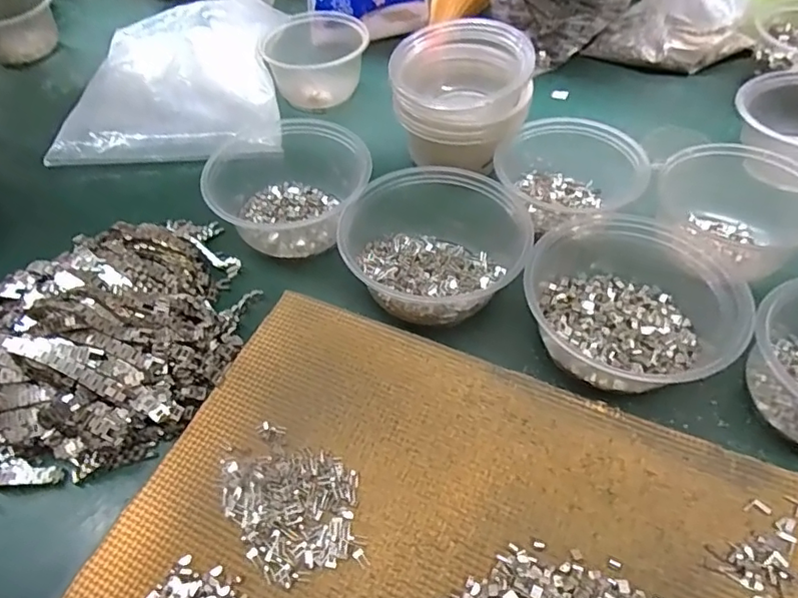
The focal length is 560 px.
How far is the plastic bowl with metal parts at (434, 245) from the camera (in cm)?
42.4
